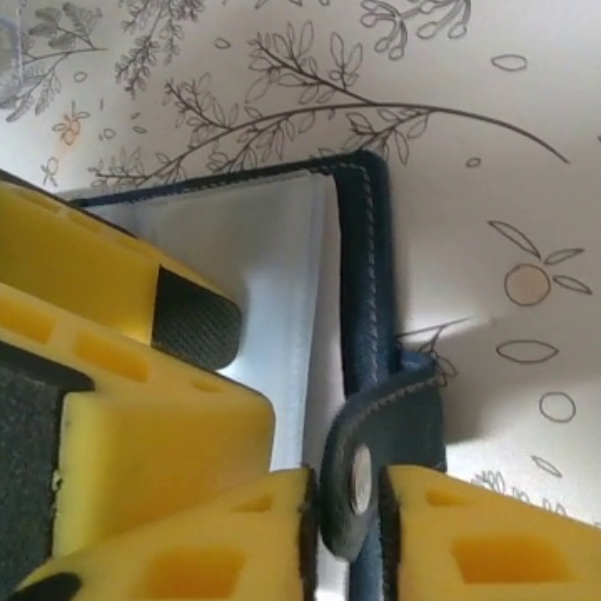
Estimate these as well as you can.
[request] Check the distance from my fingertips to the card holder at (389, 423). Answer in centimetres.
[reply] 1.9 centimetres
